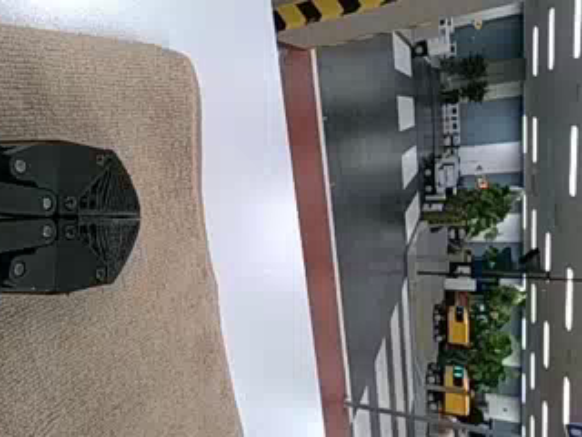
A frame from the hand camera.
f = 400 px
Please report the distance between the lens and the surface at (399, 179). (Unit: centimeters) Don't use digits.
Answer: Six hundred eight centimetres.
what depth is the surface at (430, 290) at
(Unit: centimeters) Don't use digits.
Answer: Eight hundred forty-two centimetres.
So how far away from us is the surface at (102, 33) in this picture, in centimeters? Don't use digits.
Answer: Twenty-two centimetres.
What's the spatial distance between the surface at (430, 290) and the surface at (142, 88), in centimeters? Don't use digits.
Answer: Eight hundred eighty-five centimetres.
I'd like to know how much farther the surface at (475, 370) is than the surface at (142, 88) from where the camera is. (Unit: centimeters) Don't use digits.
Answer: Eight hundred seventy-one centimetres.
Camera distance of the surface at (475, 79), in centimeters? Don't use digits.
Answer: One thousand one hundred ninety-two centimetres.
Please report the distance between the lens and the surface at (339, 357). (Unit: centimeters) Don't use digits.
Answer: Three hundred forty centimetres.
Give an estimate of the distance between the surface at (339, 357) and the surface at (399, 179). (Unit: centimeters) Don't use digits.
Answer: Three hundred forty-five centimetres.
